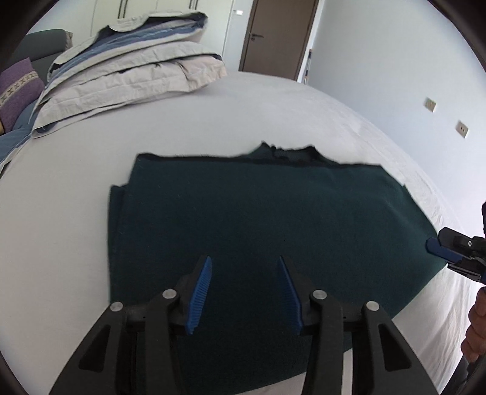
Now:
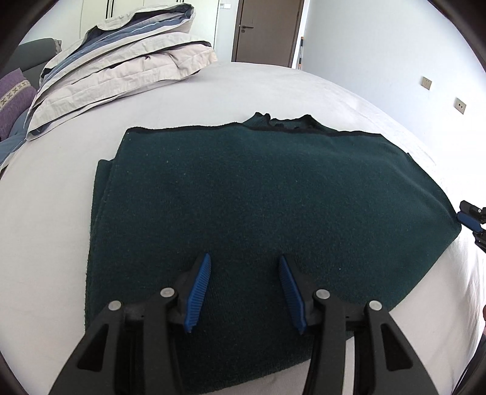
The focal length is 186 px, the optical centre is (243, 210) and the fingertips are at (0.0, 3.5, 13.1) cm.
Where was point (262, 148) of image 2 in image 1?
[266, 183]
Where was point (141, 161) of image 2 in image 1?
[153, 192]
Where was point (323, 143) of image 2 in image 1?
[323, 178]
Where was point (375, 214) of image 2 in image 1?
[364, 251]
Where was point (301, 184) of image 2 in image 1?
[299, 224]
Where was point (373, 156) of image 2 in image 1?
[369, 192]
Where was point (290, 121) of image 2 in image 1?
[294, 151]
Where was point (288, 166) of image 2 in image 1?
[288, 206]
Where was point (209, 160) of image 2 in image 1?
[217, 194]
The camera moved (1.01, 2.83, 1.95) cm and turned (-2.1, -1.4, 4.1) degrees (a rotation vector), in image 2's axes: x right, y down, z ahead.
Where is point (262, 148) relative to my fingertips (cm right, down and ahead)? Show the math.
In image 1: (266, 183)
Lens distortion: too large to triangulate
Depth by eye ~ 18.6 cm
Right of the camera ~ 2.0 cm
Down from the camera ~ -6.5 cm
From the fingertips = (right, down, depth) - fingertips = (2.0, -6.5, 18.6) - (0.0, 3.5, 13.1) = (2.0, -10.0, 5.5) cm
Would the fingertips close on that exact spot? no
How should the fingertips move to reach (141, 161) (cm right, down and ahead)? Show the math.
In image 1: (153, 192)
Lens distortion: too large to triangulate
Depth by eye ~ 15.7 cm
Right of the camera ~ -9.9 cm
Down from the camera ~ -4.7 cm
From the fingertips = (right, down, depth) - fingertips = (-9.9, -4.7, 15.7) - (0.0, 3.5, 13.1) = (-9.9, -8.2, 2.6) cm
Would the fingertips close on that exact spot? no
